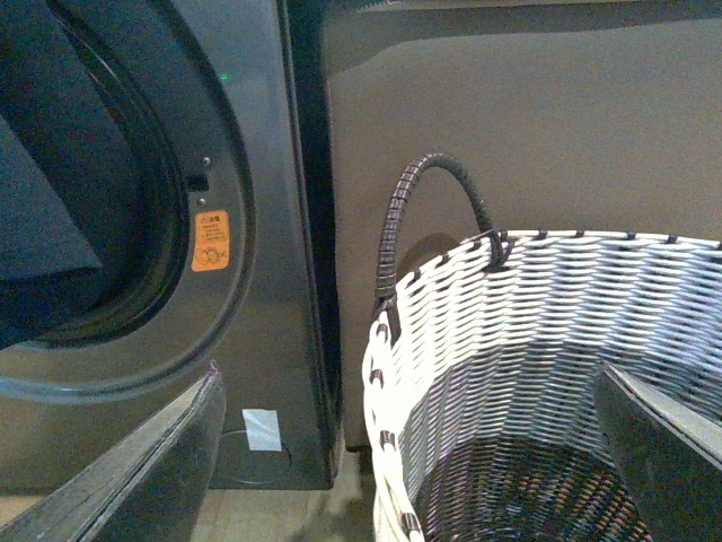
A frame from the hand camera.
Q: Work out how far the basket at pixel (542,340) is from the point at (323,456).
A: Best guess: 32.4 cm.
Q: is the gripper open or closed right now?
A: open, jaws wide apart
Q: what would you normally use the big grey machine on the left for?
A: washing or drying clothes
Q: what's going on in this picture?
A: a gripper's jaws are spread in front of a white and black woven basket with a dark handle, next to a grey front-loading laundry machine with its door open and some dark blue fabric at the left edge.
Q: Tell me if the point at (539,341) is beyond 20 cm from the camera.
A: yes
